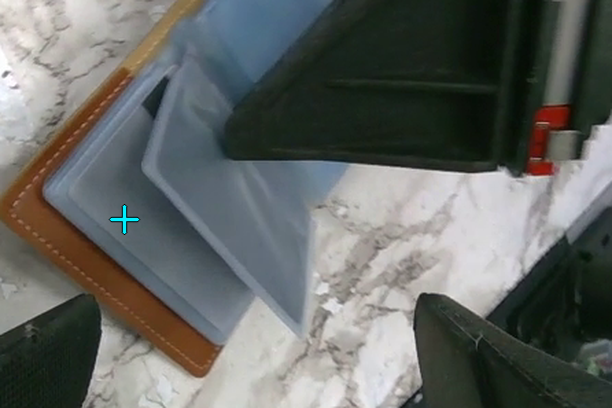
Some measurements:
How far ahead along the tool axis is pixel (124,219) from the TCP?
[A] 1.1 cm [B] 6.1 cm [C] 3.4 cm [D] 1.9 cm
[C] 3.4 cm
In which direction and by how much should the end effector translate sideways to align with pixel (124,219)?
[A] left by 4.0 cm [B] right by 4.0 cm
[A] left by 4.0 cm
